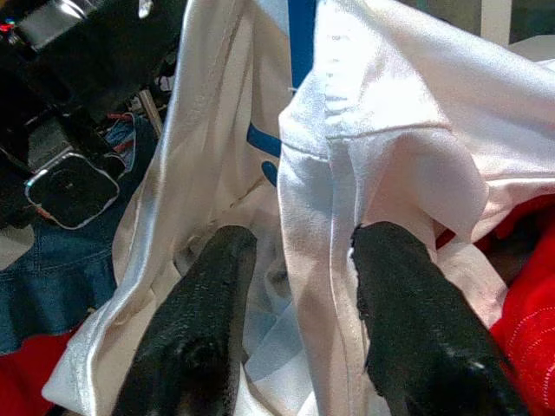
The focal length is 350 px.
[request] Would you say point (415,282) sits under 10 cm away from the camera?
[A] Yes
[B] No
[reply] [A] Yes
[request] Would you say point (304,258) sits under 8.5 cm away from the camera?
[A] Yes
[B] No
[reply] [B] No
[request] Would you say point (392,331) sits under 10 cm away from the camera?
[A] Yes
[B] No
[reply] [A] Yes
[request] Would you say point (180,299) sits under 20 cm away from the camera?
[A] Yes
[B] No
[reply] [A] Yes
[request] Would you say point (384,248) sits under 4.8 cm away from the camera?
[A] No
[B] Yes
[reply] [A] No
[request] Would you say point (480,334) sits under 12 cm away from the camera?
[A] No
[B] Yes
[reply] [B] Yes
